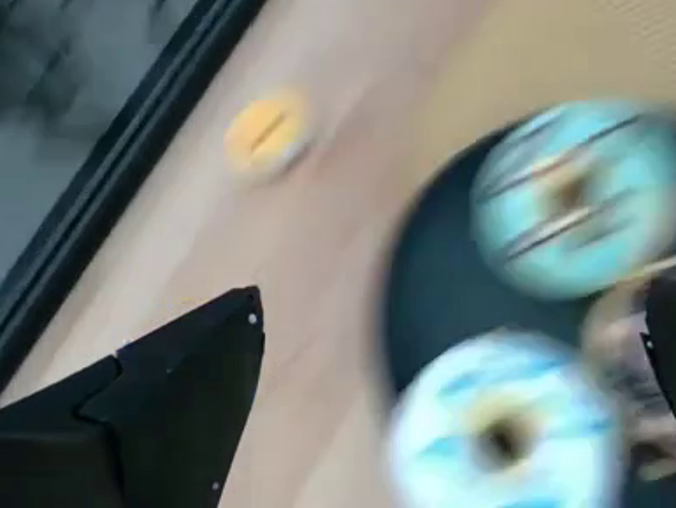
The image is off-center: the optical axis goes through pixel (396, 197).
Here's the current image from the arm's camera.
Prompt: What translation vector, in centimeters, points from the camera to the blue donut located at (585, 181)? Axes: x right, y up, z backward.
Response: 7.9, 0.6, -23.7

